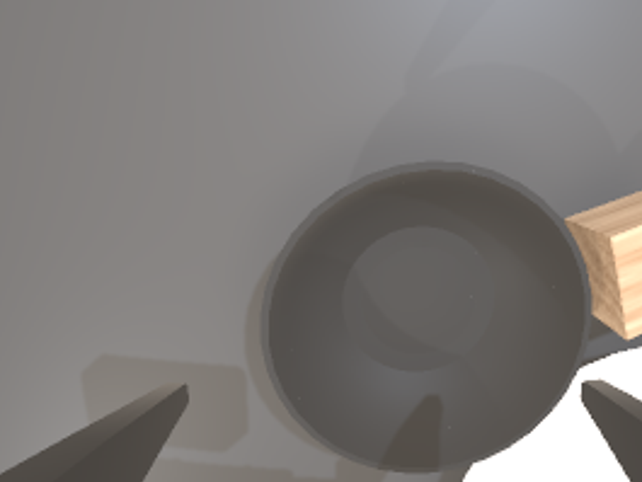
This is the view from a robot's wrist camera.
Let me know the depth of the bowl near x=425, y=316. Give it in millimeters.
223 millimetres
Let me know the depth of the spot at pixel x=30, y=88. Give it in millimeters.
215 millimetres
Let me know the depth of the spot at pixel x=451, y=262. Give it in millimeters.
217 millimetres
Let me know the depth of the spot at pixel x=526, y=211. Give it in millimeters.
182 millimetres
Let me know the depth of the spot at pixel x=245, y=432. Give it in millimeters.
245 millimetres
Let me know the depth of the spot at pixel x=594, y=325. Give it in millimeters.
224 millimetres
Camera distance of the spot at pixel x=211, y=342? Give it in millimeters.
235 millimetres
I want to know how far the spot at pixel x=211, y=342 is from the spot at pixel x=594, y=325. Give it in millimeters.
187 millimetres
